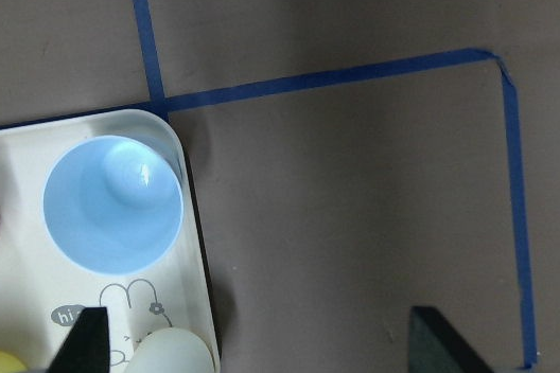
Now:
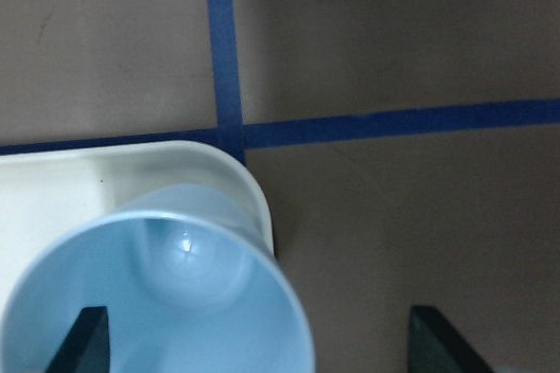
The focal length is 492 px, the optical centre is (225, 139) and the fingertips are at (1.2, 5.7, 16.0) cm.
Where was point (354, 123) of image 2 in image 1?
[228, 92]
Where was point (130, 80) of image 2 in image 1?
[97, 76]
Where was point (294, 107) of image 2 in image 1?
[193, 85]
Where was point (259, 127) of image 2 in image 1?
[174, 98]
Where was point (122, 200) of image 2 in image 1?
[98, 147]
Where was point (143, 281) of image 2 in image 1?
[115, 193]
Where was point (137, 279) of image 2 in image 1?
[111, 192]
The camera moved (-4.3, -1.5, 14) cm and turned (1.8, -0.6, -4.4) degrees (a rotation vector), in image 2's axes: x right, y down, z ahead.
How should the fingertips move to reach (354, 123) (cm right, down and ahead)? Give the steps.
Match in image 1: (228, 92)
Lens distortion: small
Corrected for the turn = (228, 92) rotated by (-1.8, 0.6, 4.4) degrees = (236, 108)
Shift in x = 236 - 354 = -118 px
Pixels from centre = 236 - 225 = 11 px
Depth = (focal length * move right - pixels from centre * move ahead) / shift = (492 * (-4.3) - 11 * 14) / (-118) = (-2115.6 - 154) / (-118) = -2269.6 / (-118) = 19.2 cm
Right of the camera = (x - centre x) * depth / focal length = (354 - 225) * 19.2 / 492 = 5.0 cm
Down from the camera = (y - centre y) * depth / focal length = (123 - 139) * 19.2 / 492 = -0.6 cm
Offset = (right, down, depth) - fingertips = (5.0, -0.6, 19.2) - (1.2, 5.7, 16.0) = (3.8, -6.3, 3.2) cm
Between the fingers? no
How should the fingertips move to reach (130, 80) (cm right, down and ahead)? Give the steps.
Match in image 1: (97, 76)
Lens distortion: small, but the shift is too small to rely on once the turn is undone
Estimated depth ~ 19.2 cm
Right of the camera = (x - centre x) * depth / focal length = (130 - 225) * 19.2 / 492 = -3.7 cm
Down from the camera = (y - centre y) * depth / focal length = (80 - 139) * 19.2 / 492 = -2.3 cm
Offset = (right, down, depth) - fingertips = (-3.7, -2.3, 19.2) - (1.2, 5.7, 16.0) = (-4.9, -8.0, 3.2) cm
Between the fingers? no
